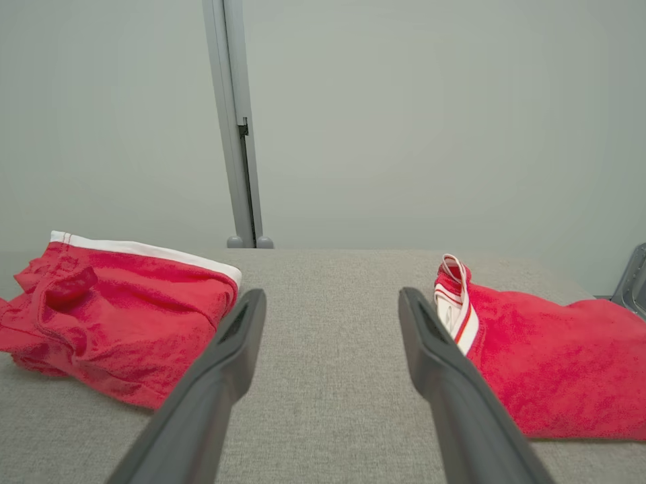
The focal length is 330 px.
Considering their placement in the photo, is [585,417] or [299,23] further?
[299,23]

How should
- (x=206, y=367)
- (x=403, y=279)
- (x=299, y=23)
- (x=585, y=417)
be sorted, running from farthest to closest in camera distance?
1. (x=299, y=23)
2. (x=403, y=279)
3. (x=585, y=417)
4. (x=206, y=367)

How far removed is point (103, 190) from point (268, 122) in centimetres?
41.4

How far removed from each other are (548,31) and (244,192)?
69.2 centimetres

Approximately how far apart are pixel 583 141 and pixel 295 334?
786mm

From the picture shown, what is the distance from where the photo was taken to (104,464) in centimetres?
18.0

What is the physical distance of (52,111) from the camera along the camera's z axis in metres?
0.710

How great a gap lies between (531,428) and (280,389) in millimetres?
168

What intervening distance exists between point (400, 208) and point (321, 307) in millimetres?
511

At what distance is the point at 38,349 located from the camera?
22.4cm

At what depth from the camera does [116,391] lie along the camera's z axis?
208 mm

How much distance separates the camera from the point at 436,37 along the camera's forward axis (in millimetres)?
658

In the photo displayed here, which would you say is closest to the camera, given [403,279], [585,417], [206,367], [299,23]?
[206,367]

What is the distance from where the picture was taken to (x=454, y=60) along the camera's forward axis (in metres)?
0.671

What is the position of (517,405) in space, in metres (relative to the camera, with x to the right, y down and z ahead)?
(0.127, 0.106, 0.204)

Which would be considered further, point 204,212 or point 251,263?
point 204,212

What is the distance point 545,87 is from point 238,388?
841mm

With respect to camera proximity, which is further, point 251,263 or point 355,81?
point 355,81

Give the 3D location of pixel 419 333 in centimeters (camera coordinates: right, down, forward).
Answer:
(2.6, 2.5, 8.8)

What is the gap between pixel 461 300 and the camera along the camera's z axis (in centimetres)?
28.7

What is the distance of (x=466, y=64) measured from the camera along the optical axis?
0.673 m

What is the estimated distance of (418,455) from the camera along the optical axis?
0.189 metres

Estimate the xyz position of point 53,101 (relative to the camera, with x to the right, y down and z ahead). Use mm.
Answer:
(-563, -293, 703)
